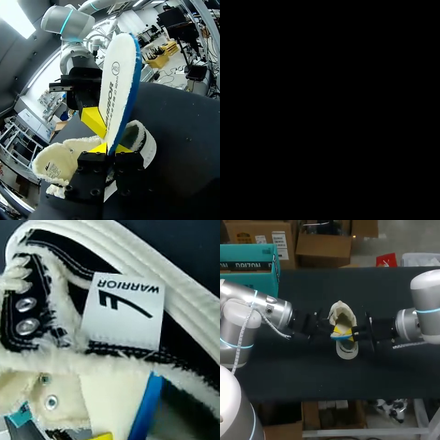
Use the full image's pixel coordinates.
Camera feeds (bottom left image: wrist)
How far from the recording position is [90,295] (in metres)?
0.104

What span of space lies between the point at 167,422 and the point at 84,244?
119mm

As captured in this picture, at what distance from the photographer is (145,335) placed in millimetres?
97

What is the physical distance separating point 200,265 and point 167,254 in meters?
0.022

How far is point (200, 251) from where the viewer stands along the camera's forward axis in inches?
4.32

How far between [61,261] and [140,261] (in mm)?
46

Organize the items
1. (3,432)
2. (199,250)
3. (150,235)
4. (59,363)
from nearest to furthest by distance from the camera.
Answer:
1. (59,363)
2. (199,250)
3. (150,235)
4. (3,432)

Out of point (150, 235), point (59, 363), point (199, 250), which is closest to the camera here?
point (59, 363)

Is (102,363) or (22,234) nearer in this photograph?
(102,363)

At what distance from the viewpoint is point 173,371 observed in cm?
8.8

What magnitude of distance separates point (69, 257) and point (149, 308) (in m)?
0.062

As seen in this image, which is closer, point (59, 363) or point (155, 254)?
point (59, 363)

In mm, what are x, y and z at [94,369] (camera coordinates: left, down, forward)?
(6, 16, 89)

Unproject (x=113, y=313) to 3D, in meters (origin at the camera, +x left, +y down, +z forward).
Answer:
(-0.001, -0.007, 0.100)

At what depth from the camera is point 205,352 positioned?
9.4 centimetres

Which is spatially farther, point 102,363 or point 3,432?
point 3,432

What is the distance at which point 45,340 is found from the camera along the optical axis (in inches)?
3.57

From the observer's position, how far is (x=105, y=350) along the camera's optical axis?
0.092m

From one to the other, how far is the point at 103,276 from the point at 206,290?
57mm

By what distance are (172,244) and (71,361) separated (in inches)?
3.43

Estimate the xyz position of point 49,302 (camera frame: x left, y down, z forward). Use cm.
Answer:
(3.0, -1.4, 11.0)

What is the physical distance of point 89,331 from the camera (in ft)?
0.319

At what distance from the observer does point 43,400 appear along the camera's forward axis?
14.7cm
